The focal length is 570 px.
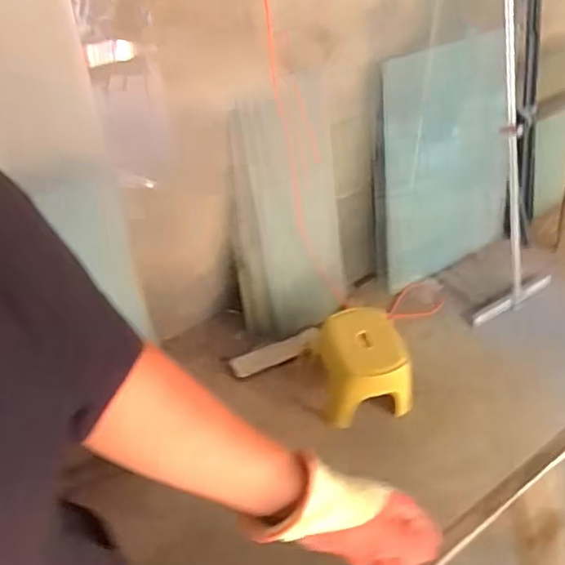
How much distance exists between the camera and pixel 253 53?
5.294 ft

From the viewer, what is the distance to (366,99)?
1.904 m

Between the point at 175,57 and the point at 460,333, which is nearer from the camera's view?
the point at 175,57

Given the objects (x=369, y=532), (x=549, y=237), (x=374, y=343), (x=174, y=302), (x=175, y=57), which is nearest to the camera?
(x=369, y=532)

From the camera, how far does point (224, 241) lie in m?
1.924

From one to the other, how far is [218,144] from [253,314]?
682mm

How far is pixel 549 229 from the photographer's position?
254.6 cm

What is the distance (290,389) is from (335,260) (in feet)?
1.962

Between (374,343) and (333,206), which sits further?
(333,206)

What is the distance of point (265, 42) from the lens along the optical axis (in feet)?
5.230

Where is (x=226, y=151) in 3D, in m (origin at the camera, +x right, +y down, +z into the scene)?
(-0.175, -0.410, 1.790)

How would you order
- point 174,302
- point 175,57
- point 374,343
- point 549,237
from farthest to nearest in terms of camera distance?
point 549,237 > point 174,302 > point 374,343 > point 175,57

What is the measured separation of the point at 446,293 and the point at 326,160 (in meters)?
0.714

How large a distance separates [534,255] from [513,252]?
0.983ft

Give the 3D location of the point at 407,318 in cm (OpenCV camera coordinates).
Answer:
(47.8, 13.5, 217.8)

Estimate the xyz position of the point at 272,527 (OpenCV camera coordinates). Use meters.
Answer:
(-0.009, 0.221, 0.514)

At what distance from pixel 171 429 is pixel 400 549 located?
24.2 centimetres

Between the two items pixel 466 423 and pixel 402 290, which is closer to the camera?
pixel 466 423

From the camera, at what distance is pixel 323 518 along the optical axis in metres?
0.518

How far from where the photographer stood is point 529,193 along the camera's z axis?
2.588 meters

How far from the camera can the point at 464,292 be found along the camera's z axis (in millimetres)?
2231

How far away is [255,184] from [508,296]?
1.065 metres

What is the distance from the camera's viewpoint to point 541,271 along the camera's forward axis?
2448mm
